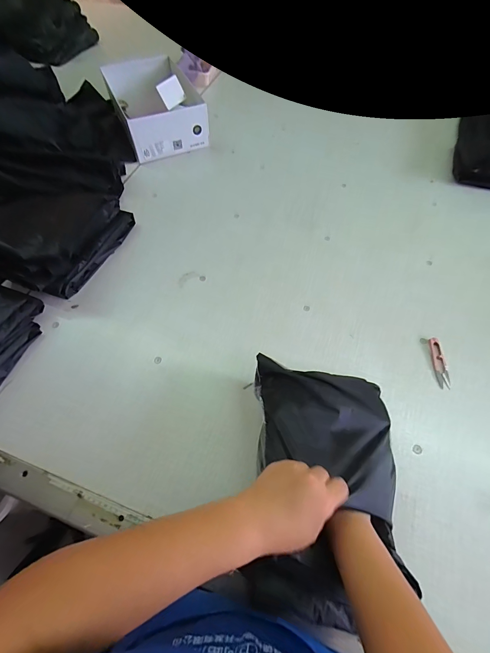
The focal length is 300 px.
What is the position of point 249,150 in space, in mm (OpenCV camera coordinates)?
(15, -572, 980)

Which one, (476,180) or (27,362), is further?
(476,180)

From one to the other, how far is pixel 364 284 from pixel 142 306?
0.499 metres

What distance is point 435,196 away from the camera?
33.46 inches

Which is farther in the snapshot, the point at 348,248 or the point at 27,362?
the point at 348,248

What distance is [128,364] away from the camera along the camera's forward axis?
0.593 m

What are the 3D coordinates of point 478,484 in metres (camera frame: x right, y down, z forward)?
(0.378, 0.255, 0.489)

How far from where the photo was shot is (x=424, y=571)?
1.420ft

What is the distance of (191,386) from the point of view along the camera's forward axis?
0.573 m

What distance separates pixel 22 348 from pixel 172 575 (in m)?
0.528

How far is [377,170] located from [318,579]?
3.264ft

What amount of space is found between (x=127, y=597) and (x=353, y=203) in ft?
2.947

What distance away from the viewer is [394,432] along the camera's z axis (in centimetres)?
52.8

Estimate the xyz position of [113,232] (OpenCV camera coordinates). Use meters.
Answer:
(-0.320, -0.229, 0.736)

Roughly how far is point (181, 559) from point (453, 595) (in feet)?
1.350

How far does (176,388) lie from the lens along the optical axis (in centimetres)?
57.4

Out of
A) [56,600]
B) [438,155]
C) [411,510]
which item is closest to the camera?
[56,600]

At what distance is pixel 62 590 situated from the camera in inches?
9.27

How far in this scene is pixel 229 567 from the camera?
0.279 meters

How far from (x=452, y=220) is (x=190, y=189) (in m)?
0.722

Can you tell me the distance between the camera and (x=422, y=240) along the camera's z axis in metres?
0.754

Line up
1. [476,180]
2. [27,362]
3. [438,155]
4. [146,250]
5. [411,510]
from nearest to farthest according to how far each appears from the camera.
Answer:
[411,510] → [27,362] → [146,250] → [476,180] → [438,155]
